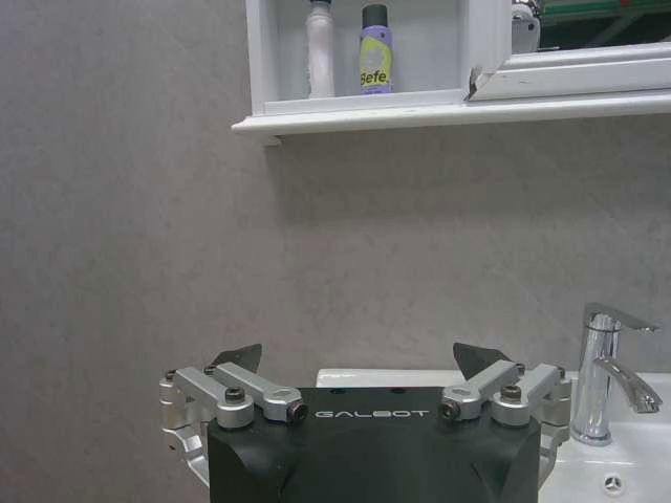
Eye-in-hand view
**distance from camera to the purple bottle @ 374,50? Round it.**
54 centimeters from the camera.

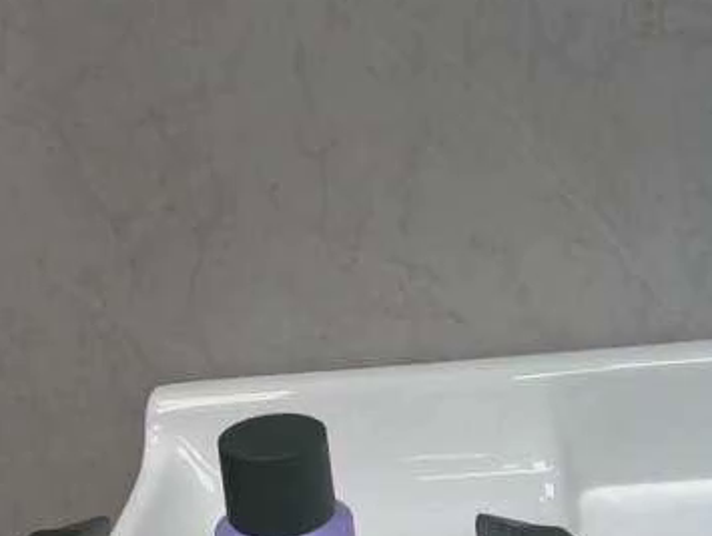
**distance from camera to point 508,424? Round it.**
41 centimeters from the camera.

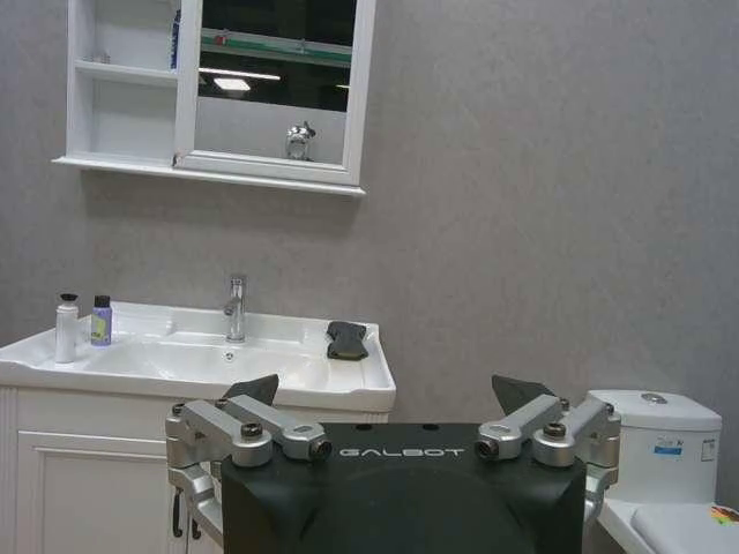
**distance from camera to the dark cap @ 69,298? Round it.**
93 centimeters from the camera.

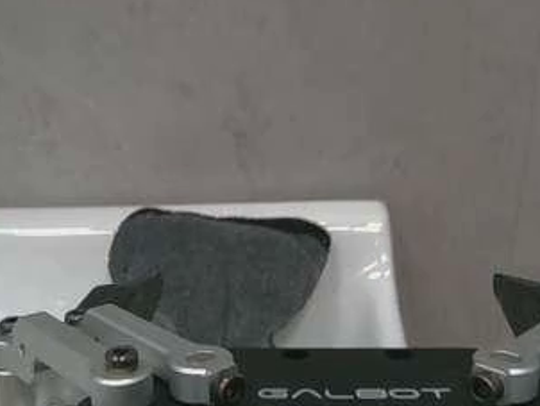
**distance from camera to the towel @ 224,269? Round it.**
34 centimeters from the camera.

